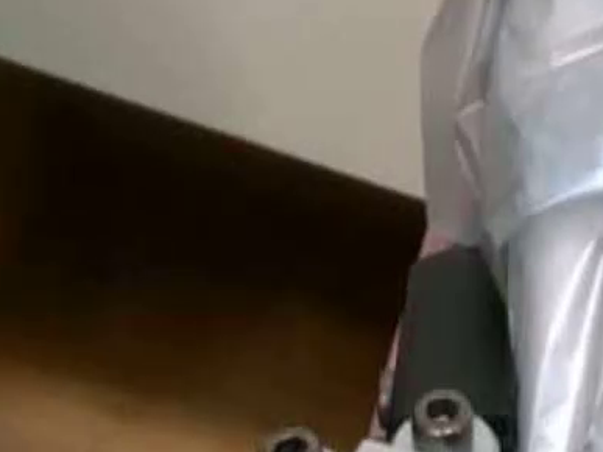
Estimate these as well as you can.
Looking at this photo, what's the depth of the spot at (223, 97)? 30.0 cm
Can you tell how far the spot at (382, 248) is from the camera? 64.8 cm
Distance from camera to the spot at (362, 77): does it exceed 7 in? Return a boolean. true
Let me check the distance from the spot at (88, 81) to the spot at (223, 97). 4.9 cm
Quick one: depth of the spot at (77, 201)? 60.8 cm
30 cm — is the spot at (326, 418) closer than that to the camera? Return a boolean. false
